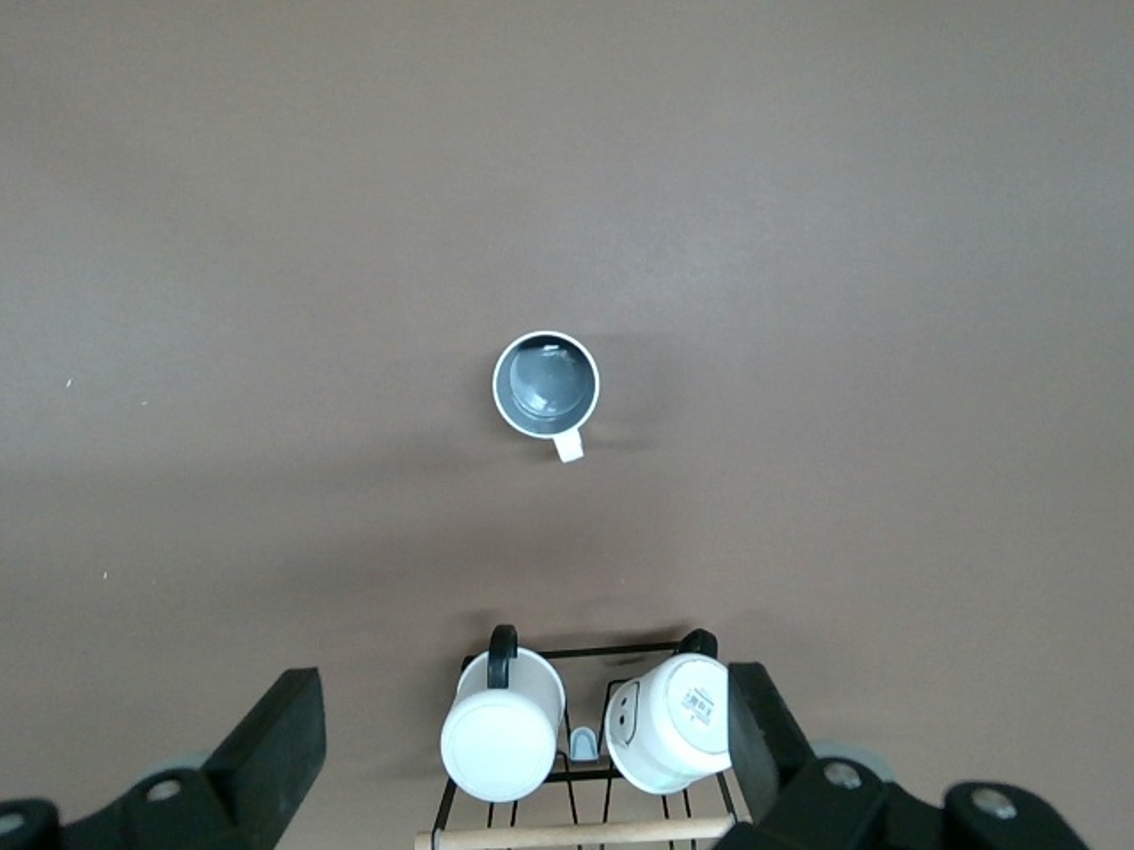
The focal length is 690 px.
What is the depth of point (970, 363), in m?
0.61
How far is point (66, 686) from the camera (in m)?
0.67
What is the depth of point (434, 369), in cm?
62.1
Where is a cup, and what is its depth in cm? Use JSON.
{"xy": [544, 379], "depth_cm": 61.1}
